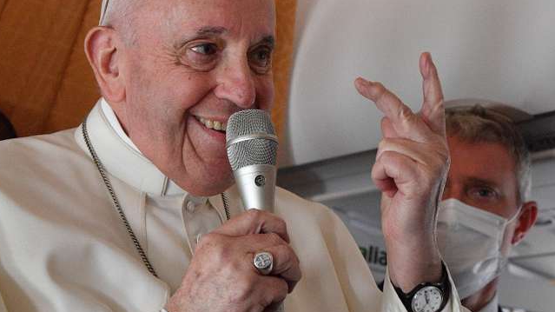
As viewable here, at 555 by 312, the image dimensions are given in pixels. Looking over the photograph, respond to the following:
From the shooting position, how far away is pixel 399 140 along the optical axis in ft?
6.94

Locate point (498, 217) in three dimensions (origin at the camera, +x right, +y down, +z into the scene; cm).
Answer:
(85, 24, 364)

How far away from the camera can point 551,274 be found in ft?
22.7

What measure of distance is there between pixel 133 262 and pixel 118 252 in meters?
0.04

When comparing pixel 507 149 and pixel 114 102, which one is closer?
pixel 114 102

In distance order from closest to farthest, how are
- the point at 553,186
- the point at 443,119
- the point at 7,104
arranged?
the point at 443,119 < the point at 7,104 < the point at 553,186

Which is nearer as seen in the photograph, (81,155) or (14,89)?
(81,155)

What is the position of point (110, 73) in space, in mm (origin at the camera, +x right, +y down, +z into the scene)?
(-450, -223, 2500)

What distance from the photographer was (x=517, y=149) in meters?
3.80

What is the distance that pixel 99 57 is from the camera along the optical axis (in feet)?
8.20

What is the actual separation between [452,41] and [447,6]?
0.17 meters

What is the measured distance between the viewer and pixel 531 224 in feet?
12.9

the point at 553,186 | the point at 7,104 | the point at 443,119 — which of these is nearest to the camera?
the point at 443,119

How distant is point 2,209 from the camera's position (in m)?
2.11

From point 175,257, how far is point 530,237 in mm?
4153

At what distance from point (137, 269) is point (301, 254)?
0.55 m

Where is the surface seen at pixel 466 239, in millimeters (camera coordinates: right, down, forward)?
(719, 317, 3583)

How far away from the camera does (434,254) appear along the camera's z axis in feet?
7.10

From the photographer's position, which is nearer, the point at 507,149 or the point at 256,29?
the point at 256,29

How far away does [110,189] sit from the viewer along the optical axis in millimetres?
2424

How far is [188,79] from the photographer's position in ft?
7.35

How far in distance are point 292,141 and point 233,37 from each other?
2.24 metres

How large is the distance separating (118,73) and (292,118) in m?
2.06
